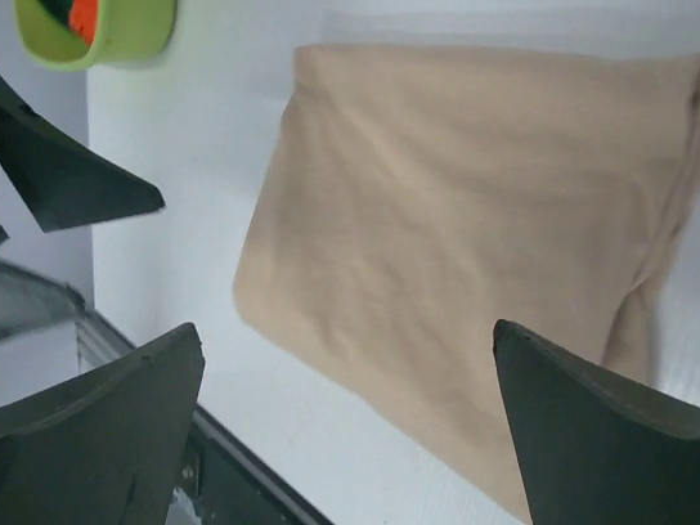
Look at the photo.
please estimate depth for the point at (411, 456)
346 millimeters
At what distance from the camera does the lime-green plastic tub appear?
424 millimeters
